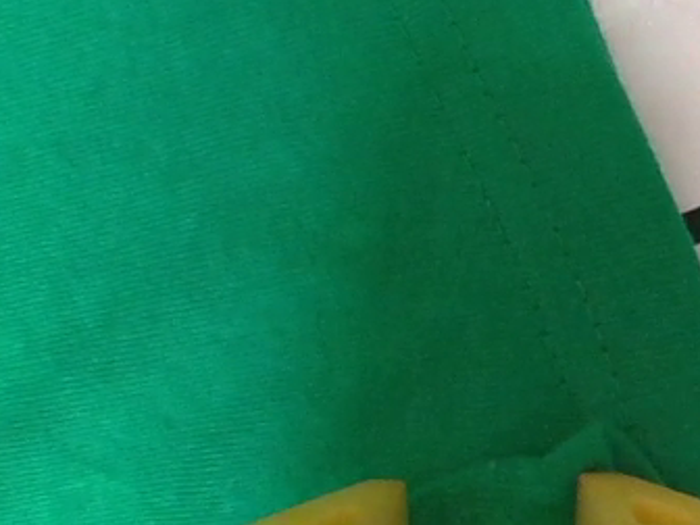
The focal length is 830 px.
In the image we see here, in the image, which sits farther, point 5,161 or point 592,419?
point 5,161

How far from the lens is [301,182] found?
0.100 m

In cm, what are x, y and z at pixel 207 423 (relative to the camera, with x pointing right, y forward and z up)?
(-1.7, 10.7, -2.0)

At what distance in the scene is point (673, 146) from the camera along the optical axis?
0.294 feet

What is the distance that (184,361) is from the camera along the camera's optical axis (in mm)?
107

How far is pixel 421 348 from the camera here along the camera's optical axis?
9.8 cm

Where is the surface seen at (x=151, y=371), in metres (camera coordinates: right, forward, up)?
(-0.024, 0.108, -0.014)

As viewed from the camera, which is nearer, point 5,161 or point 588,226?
point 588,226

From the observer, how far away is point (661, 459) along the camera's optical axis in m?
0.092

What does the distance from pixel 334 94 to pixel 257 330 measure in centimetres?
3.0

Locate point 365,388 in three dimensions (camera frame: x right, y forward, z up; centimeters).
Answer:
(0.2, 10.1, -1.5)

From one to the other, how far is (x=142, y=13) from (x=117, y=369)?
0.146 feet

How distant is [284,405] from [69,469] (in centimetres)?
3.1

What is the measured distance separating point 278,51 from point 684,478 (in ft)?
0.226

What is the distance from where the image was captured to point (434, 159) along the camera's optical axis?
0.096 m

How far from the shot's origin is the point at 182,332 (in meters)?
0.107

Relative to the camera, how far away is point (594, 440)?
3.59 inches

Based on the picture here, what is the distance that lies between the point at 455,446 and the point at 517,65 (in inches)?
1.76

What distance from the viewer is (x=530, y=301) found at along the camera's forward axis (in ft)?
0.309

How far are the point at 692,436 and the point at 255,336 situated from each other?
0.175 ft
